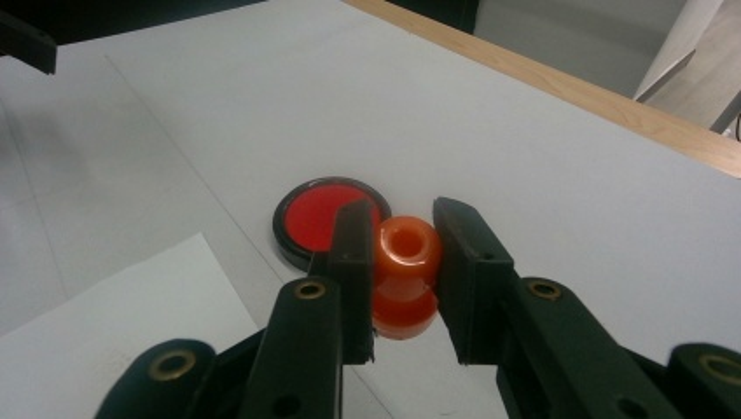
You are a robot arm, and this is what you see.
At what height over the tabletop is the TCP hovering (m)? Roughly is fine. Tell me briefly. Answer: I'd estimate 0.09m.
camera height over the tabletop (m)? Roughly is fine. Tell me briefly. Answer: The camera is at 0.18m.
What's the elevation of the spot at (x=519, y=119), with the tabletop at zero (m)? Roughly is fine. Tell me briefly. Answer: It's 0.00m up.
